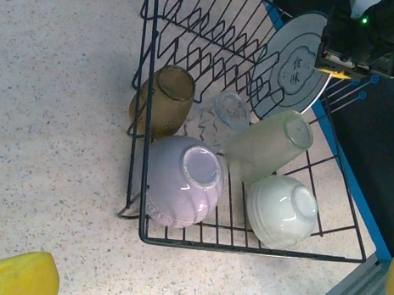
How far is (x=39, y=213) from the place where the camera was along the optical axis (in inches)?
13.74

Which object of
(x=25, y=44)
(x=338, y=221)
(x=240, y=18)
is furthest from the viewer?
(x=240, y=18)

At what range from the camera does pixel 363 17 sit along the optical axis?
1.212 ft

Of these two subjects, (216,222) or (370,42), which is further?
(216,222)

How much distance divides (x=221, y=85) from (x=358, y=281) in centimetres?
45.3

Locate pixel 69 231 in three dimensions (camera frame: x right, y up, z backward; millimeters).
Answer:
(-136, -90, -357)

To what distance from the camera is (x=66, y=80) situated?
42.8 cm

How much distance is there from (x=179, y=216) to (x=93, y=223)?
97 mm

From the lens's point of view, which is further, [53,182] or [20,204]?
[53,182]

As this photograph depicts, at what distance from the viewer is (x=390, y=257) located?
2.325ft

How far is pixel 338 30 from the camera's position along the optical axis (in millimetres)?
394

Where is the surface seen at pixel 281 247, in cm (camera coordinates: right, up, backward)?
(12.1, -14.4, -46.4)

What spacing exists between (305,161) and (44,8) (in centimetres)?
51.5

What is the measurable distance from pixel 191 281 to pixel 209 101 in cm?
23.0

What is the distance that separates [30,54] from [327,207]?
0.56 m

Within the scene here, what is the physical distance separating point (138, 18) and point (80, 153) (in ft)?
0.87

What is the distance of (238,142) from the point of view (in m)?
0.47

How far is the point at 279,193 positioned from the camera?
0.45 metres

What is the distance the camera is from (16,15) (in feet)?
1.39

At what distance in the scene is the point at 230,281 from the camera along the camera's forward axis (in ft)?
1.46

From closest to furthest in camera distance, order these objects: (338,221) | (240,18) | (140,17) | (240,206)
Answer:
(240,206)
(140,17)
(338,221)
(240,18)

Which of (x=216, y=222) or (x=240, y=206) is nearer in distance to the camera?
(x=216, y=222)

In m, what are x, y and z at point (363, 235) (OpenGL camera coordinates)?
(0.351, -0.185, -0.671)
